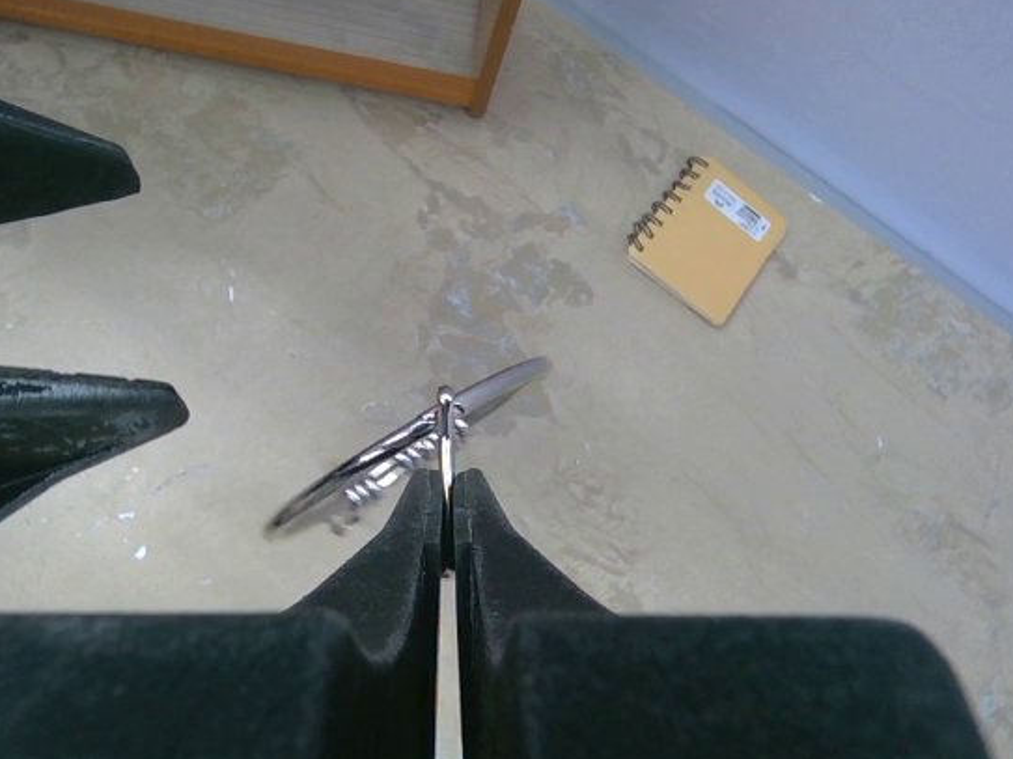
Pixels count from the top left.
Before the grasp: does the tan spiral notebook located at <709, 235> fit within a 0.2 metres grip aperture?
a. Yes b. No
a.
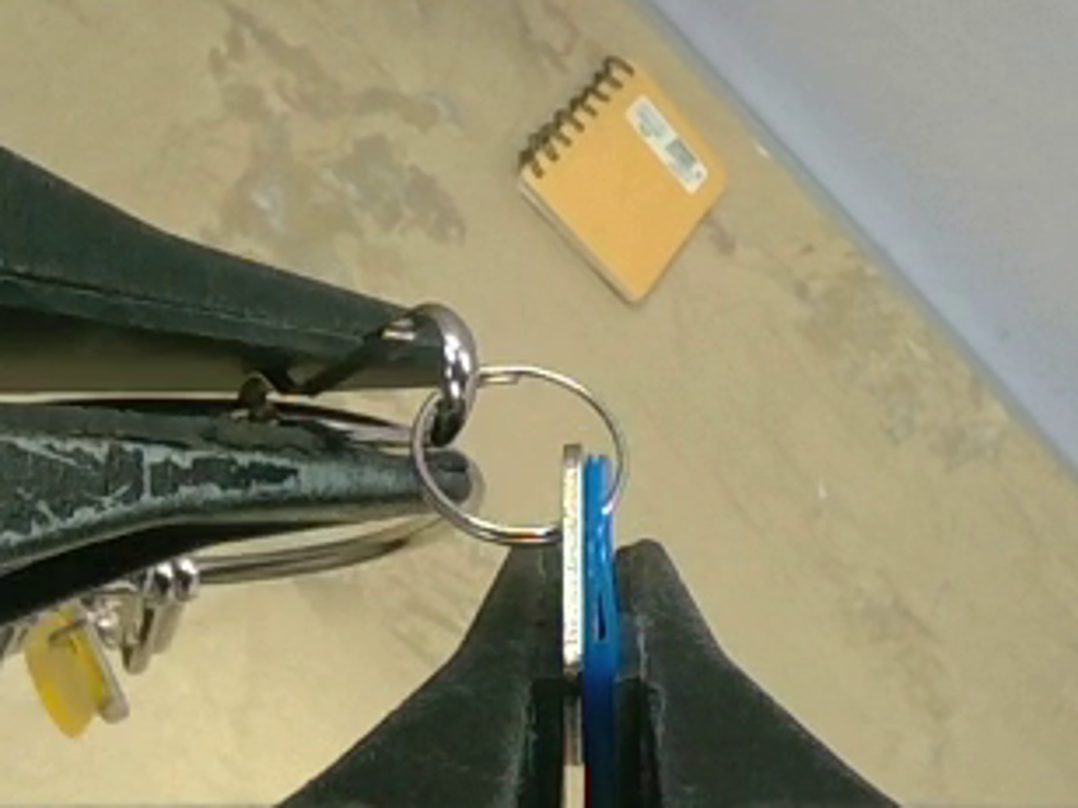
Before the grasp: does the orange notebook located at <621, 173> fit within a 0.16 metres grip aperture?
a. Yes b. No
a.
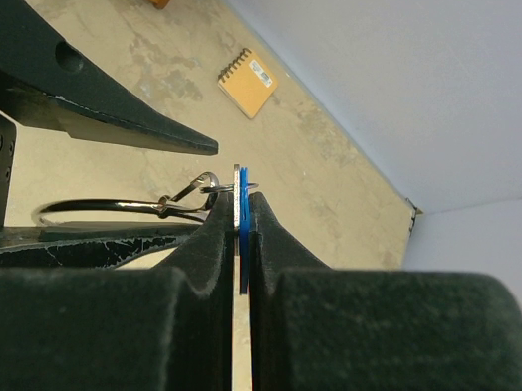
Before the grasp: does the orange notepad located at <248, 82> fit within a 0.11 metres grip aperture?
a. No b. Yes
b.
